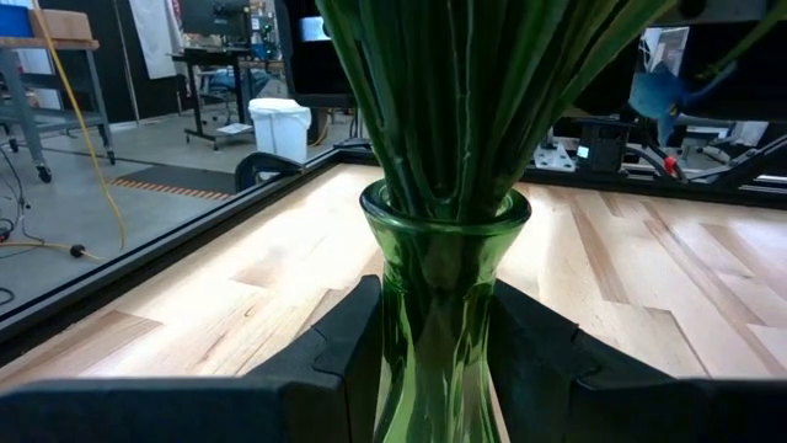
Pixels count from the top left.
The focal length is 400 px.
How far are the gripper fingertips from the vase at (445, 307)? approximately 2.5 cm
